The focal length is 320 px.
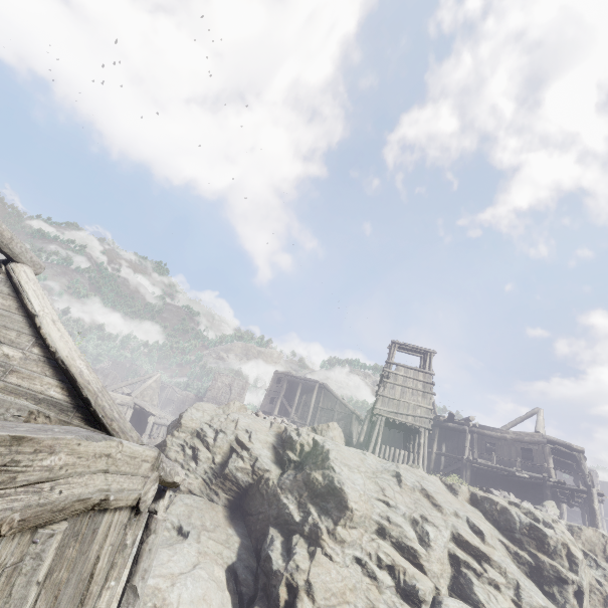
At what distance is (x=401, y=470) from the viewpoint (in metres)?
13.4

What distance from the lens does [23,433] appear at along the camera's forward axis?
8.84 feet

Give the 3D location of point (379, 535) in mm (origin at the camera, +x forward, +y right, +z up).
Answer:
(10957, 2604, -8003)

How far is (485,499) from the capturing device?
45.7 feet

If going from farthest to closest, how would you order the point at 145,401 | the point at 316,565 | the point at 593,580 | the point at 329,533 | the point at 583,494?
the point at 145,401
the point at 583,494
the point at 593,580
the point at 329,533
the point at 316,565

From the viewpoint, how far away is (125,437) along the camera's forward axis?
5351 millimetres

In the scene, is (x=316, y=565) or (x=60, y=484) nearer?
(x=60, y=484)

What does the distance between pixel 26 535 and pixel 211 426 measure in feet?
43.2

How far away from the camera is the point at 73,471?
3462mm

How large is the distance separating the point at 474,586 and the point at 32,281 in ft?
50.6

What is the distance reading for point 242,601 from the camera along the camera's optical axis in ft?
32.4

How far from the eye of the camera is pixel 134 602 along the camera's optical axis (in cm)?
641

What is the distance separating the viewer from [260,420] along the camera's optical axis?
16534mm

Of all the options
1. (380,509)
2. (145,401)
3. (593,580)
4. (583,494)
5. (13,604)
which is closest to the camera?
(13,604)

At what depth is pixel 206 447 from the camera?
1461 cm

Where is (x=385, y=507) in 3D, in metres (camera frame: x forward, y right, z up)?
(11.71, 3.00, -7.51)

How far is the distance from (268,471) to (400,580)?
5.84 meters

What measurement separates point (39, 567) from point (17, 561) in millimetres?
250

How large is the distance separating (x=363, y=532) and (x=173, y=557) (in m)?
6.14

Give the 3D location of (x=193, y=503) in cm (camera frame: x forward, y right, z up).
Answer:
(1306, -448, -820)

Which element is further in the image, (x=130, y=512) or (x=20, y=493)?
(x=130, y=512)

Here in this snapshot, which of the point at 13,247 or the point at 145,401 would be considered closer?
the point at 13,247

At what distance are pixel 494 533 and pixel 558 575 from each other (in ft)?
6.92
